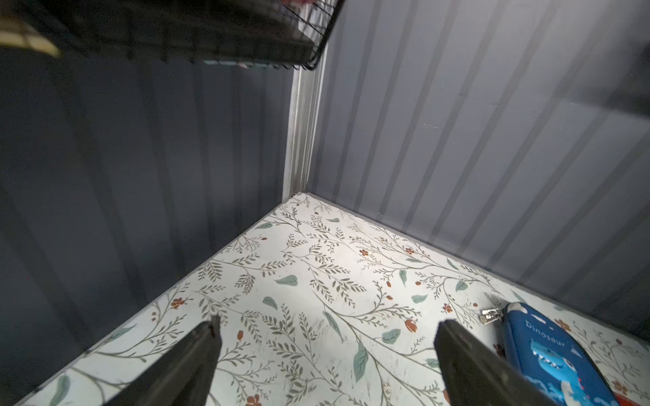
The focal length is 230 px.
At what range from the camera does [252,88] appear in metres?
0.368

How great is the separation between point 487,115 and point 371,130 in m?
0.186

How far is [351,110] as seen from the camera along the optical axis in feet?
1.474

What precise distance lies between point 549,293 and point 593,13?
405 mm

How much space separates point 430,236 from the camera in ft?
1.559

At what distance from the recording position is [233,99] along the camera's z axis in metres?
0.339

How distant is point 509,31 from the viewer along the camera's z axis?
1.020 feet

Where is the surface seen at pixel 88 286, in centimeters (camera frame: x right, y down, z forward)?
(-24.6, 8.2, 23.6)

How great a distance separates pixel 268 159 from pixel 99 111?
28.2 cm

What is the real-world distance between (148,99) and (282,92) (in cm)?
25.3

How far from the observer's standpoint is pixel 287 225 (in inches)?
16.57

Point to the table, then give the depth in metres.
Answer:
[316, 267], 0.353 metres

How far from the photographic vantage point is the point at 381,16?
370 mm

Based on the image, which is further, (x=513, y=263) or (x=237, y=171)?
(x=513, y=263)

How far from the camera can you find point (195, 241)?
1.150ft

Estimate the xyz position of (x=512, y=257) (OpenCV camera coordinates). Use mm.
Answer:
(348, 95, 421)

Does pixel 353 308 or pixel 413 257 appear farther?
pixel 413 257

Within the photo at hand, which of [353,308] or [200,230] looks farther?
[200,230]
